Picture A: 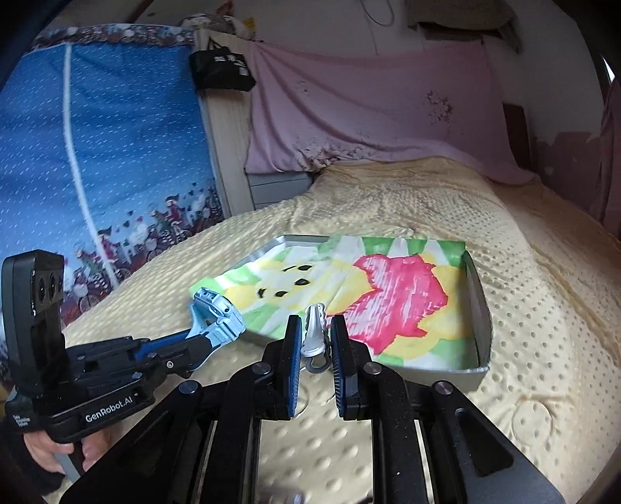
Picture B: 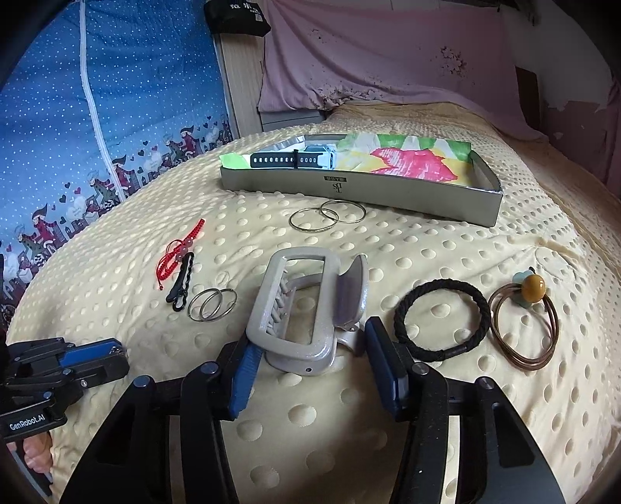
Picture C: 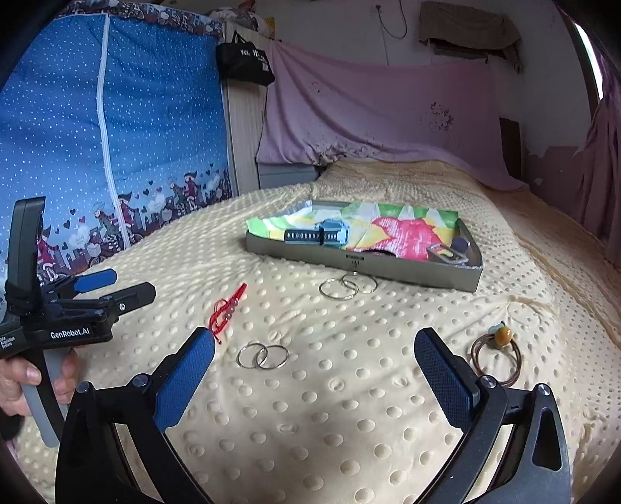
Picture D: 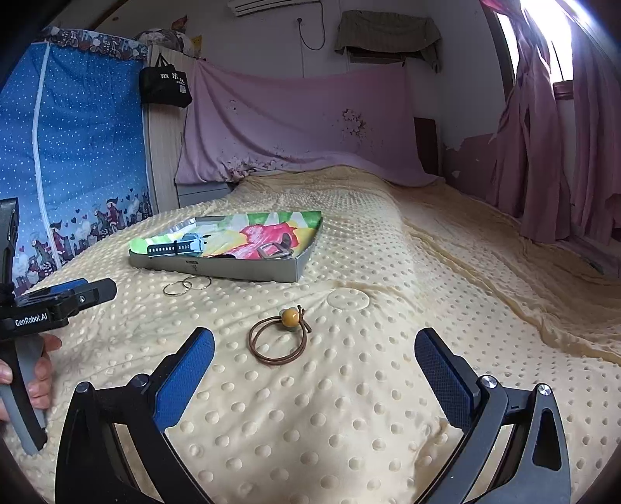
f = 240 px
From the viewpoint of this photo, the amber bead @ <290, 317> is 8.7 inches away.
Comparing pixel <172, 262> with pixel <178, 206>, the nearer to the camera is pixel <172, 262>.
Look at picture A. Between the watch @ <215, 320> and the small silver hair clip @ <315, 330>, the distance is 3.8 inches.
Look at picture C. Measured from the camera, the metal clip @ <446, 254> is 11.3 inches away.
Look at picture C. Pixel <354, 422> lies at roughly 5.0 inches from the camera.
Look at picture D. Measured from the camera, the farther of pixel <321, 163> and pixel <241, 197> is pixel <321, 163>.
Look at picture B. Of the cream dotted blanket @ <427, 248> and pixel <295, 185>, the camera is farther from pixel <295, 185>.
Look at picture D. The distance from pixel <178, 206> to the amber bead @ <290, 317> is 65.4 inches.
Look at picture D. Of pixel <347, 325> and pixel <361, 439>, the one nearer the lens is pixel <361, 439>.
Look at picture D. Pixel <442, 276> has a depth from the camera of 16.8 inches.
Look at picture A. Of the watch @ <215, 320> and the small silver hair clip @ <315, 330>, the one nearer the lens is the small silver hair clip.
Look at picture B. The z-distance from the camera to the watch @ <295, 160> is 9.7 inches.
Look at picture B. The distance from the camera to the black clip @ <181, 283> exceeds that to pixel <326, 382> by 2.8 inches.
